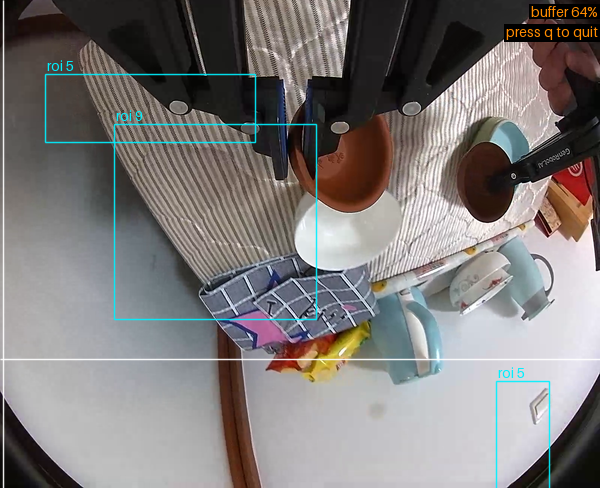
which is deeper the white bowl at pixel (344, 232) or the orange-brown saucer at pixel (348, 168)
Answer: white bowl
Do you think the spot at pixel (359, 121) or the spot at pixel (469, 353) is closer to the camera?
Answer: spot at pixel (359, 121)
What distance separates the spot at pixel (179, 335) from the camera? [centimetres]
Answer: 40.4
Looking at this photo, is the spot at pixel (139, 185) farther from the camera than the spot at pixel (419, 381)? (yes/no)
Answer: No
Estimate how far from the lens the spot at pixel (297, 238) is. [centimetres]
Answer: 23.8
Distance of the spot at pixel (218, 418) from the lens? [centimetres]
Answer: 39.0
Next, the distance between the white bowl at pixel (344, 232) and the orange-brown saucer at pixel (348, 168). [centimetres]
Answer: 16.2
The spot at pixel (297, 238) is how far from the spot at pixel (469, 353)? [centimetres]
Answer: 59.2
